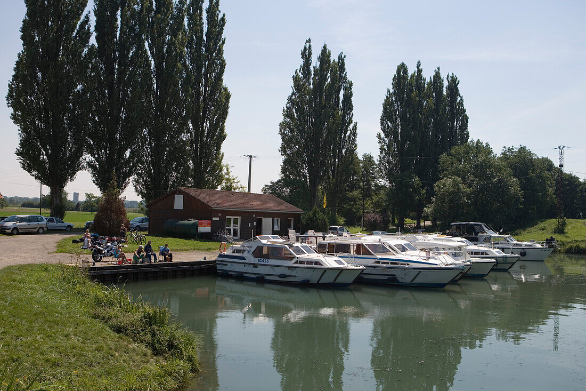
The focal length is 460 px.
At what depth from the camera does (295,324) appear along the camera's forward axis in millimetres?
15891

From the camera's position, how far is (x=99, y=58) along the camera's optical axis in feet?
138

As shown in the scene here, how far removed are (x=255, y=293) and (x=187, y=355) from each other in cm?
1118

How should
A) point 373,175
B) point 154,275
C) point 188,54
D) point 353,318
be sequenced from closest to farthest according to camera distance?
point 353,318 < point 154,275 < point 188,54 < point 373,175

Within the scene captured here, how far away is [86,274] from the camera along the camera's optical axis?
18.0m

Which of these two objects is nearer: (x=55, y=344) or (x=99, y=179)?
(x=55, y=344)

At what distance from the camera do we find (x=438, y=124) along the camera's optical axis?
60.3 m

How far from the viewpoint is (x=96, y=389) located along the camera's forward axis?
7566mm

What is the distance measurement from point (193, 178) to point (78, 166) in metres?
10.6

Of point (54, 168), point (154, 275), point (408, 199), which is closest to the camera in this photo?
point (154, 275)

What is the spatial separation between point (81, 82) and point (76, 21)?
524 cm

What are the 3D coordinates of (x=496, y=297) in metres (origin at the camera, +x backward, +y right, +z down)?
(-22.39, 9.83, 4.92)

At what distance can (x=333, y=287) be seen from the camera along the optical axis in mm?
22891

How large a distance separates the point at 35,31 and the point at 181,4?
565 inches

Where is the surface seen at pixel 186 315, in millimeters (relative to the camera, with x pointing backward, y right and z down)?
(-16547, -3816, 4282)

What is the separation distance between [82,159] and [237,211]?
14.9m

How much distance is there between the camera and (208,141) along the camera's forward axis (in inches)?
1847

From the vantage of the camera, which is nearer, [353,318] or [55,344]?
[55,344]

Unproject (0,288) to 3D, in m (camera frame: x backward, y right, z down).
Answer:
(-12.02, -7.59, 2.41)

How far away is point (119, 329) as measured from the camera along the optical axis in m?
11.1

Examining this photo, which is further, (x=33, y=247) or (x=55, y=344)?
(x=33, y=247)

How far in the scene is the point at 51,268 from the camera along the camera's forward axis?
1739 cm

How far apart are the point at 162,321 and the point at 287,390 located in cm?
390
